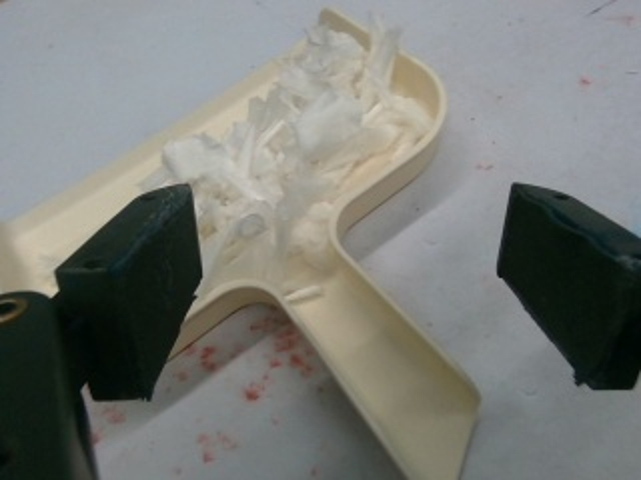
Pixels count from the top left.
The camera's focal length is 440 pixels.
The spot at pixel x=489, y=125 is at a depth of 172 millimetres.
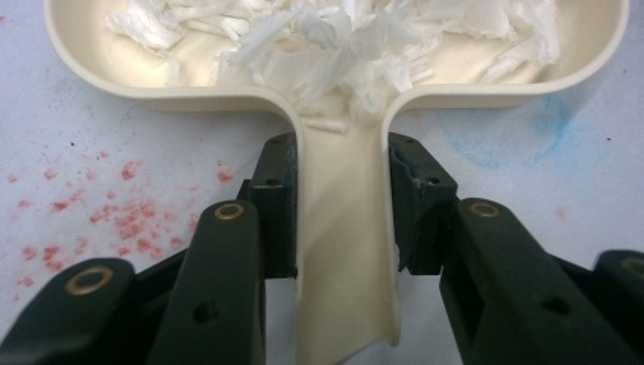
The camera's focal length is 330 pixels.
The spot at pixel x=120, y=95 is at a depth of 88 millimetres.
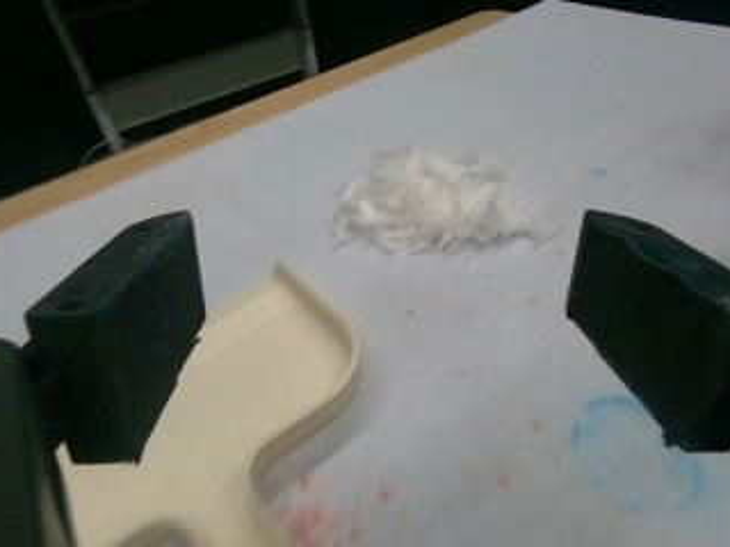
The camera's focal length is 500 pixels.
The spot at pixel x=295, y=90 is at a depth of 562 millimetres.
